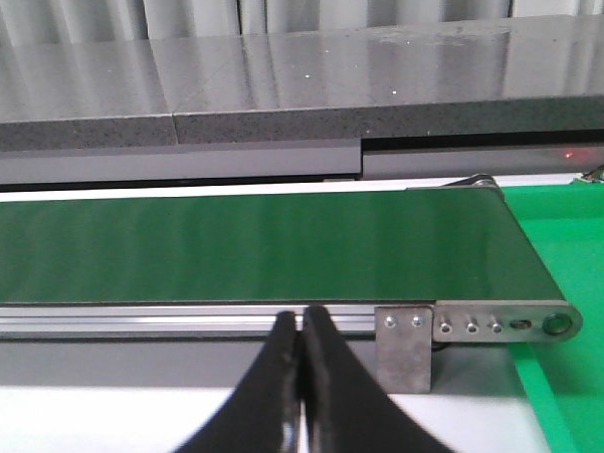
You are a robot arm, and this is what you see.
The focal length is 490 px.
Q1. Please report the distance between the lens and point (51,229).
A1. 40.4 centimeters

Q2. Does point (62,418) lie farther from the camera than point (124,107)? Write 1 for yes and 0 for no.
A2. 0

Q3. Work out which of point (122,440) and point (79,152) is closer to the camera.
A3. Point (122,440)

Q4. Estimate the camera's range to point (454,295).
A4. 29.5 centimeters

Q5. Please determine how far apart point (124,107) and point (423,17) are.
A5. 79.2 centimeters

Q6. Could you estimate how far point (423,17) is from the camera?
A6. 113.5 centimeters

